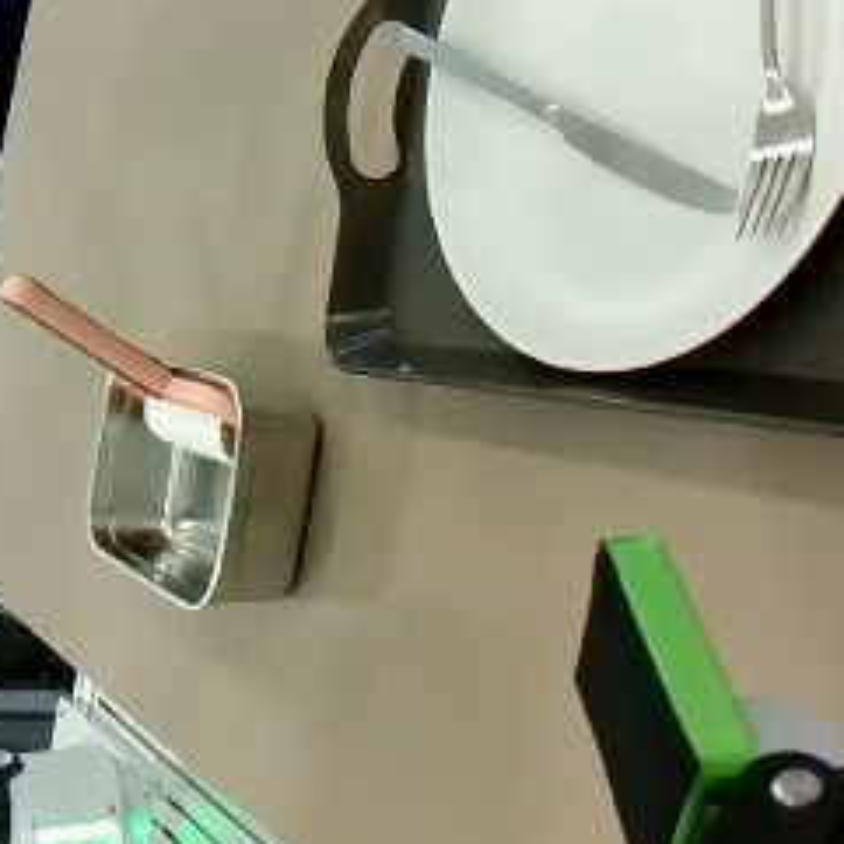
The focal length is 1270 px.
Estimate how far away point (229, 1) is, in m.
0.883
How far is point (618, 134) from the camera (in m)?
0.501
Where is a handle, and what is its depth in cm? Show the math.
Location: (19, 288)
Endpoints: (4, 281), (168, 388)
Span in the image = √((168 - 4)² + (388 - 281)²) = 196 px
Real span ≈ 10.9 cm
Depth = focal length · real span / span in the image = 1270 · 10.9 / 196 = 70.6 cm
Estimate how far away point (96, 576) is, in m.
0.898
